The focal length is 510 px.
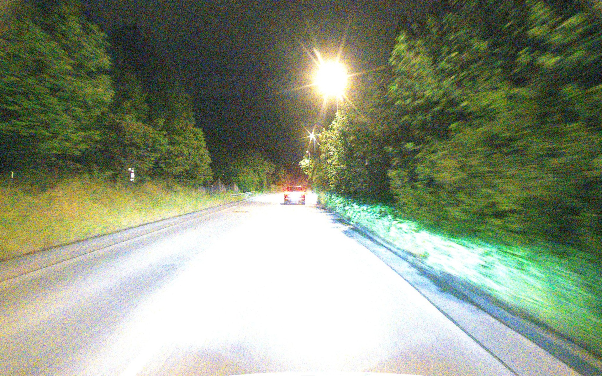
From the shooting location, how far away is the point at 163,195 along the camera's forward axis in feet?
89.4

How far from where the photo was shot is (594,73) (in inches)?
260

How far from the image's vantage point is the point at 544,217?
5.64m

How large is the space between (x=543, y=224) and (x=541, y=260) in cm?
41

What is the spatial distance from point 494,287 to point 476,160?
1678mm

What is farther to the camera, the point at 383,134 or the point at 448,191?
the point at 383,134

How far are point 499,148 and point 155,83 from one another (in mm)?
23026

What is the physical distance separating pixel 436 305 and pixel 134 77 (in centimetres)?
2101

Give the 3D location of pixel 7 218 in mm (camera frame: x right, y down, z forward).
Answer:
(-6809, 735, 11549)

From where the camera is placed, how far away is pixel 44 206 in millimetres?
14223

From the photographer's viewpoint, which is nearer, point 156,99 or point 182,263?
point 182,263

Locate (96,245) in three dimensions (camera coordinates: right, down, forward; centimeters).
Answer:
(-541, 148, 1306)

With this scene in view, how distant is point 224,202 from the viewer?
39004 millimetres

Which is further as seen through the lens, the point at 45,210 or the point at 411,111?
the point at 45,210

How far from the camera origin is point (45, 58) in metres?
12.1

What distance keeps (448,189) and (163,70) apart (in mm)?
24010

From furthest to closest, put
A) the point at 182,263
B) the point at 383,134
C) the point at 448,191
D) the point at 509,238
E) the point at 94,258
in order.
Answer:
the point at 383,134 > the point at 94,258 > the point at 182,263 > the point at 448,191 > the point at 509,238

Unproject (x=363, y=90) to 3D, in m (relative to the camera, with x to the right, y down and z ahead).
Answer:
(2.04, -3.17, 17.78)

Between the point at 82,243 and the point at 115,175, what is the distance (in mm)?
7216

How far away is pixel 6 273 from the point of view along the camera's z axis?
8.95m

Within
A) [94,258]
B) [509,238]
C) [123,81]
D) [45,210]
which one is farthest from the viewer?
[123,81]

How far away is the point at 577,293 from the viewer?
4901mm

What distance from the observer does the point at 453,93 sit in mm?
9654
